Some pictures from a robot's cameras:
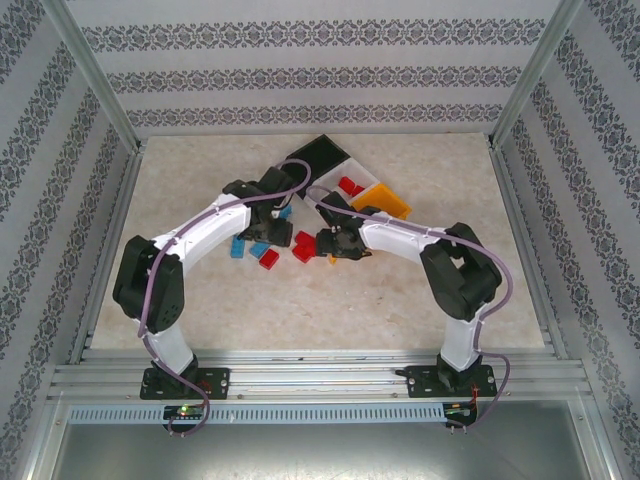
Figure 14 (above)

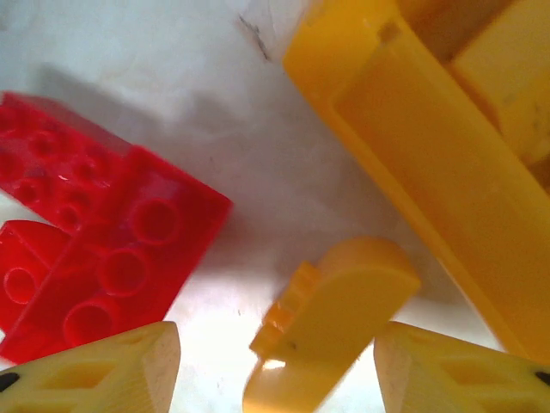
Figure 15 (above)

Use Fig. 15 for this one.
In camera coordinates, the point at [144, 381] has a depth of 7.1 centimetres.
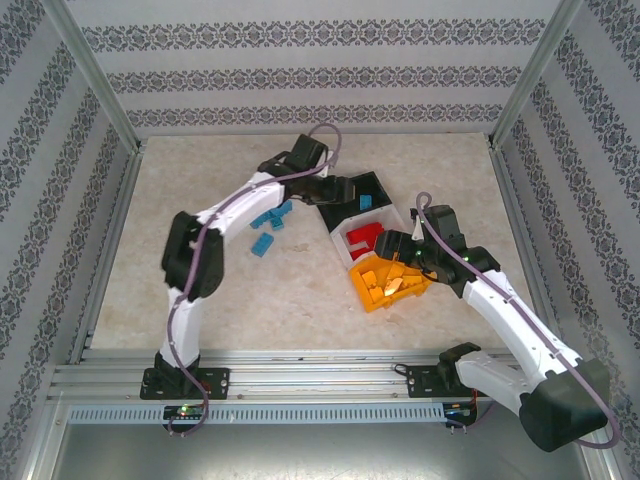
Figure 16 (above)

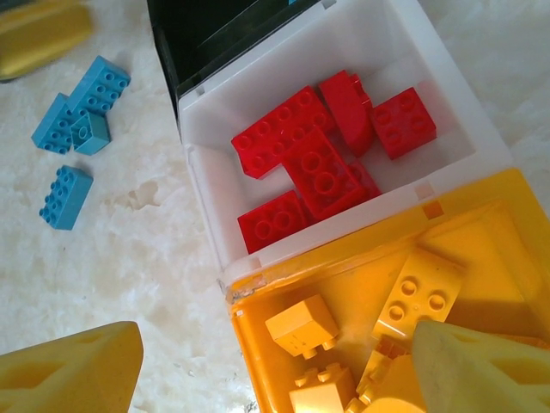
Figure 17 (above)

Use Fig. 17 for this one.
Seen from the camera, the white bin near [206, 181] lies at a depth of 24.4 centimetres.
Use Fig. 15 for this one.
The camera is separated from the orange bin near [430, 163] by 6.6 centimetres.
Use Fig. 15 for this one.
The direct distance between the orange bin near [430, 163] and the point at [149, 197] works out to 7.4 centimetres.
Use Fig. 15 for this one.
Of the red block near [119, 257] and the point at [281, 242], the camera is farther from the point at [281, 242].
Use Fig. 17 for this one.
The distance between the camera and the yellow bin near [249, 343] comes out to 21.0 centimetres.
